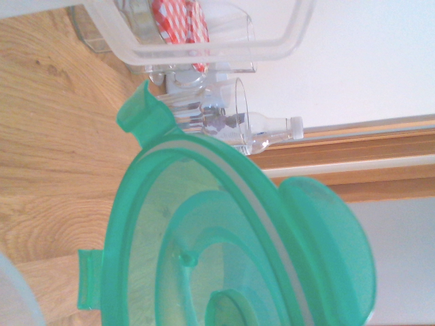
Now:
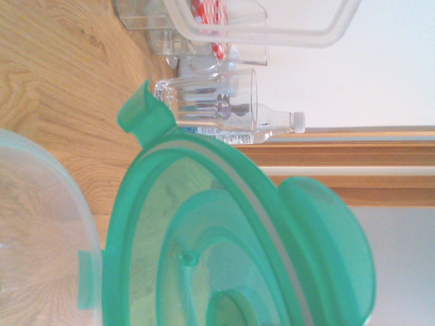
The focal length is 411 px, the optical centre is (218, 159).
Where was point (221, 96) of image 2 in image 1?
[210, 109]
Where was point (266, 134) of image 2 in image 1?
[264, 143]
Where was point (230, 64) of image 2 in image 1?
[217, 75]
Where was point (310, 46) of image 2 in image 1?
[269, 57]
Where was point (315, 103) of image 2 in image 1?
[319, 102]
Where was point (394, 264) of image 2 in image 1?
[425, 256]
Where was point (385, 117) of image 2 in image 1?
[395, 109]
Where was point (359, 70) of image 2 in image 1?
[361, 64]
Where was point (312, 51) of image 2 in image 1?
[308, 50]
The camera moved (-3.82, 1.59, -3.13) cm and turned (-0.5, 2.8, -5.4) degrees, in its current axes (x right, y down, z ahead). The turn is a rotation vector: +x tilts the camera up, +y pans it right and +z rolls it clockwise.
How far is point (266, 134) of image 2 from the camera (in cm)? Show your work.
Match in image 1: (264, 143)
Lens distortion: small
Corrected for the turn = (264, 143) rotated by (0.5, -2.8, 5.4) degrees = (245, 143)
Shift in x = 245 - 266 = -21 px
Pixels from centre = 245 - 218 = 27 px
Depth = (focal length * move right - pixels from centre * move ahead) / shift = (411 * (-3.82) - 27 * (-3.13)) / (-21) = (-1570.02 - (-84.51)) / (-21) = -1485.51 / (-21) = 70.7 cm
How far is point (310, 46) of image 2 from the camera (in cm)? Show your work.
Match in image 1: (269, 57)
Lens distortion: small
Corrected for the turn = (269, 57) rotated by (0.5, -2.8, 5.4) degrees = (258, 58)
Shift in x = 258 - 310 = -52 px
Pixels from centre = 258 - 218 = 40 px
Depth = (focal length * move right - pixels from centre * move ahead) / shift = (411 * (-3.82) - 40 * (-3.13)) / (-52) = (-1570.02 - (-125.2)) / (-52) = -1444.82 / (-52) = 27.8 cm
